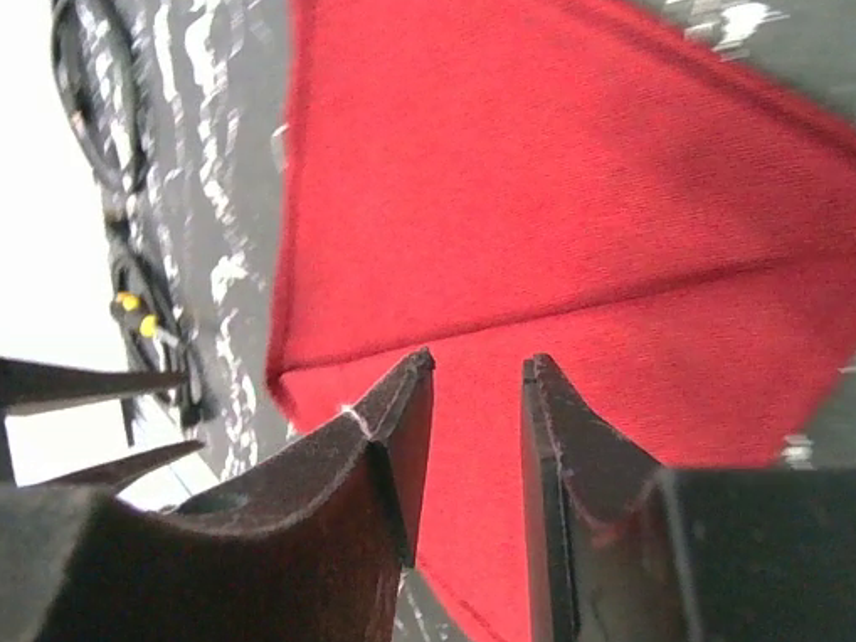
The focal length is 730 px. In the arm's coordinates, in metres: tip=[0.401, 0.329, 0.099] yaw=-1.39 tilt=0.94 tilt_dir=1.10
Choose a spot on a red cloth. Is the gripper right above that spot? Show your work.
Red cloth: pixel (574, 197)
Where the gripper would land: (691, 276)
Error right in the picture ≈ -0.044 m
Error up in the picture ≈ 0.014 m
Picture right, in the arm's axes = (cos(yaw), sin(yaw)) = (cos(-1.39), sin(-1.39)) = (0.180, -0.984)
Picture up, in the arm's axes = (-sin(yaw), cos(yaw)) = (0.984, 0.180)
Move = error right × picture right + error up × picture up = -0.044 × (0.180, -0.984) + 0.014 × (0.984, 0.180) = (0.006, 0.046) m
Goal = tip + move = (0.401, 0.329) + (0.006, 0.046) = (0.407, 0.375) m
Distance to move = √(0.006² + 0.046²) = 0.046 m
Lined up (within 0.02 m)? 0.046 ≥ 0.02, so no
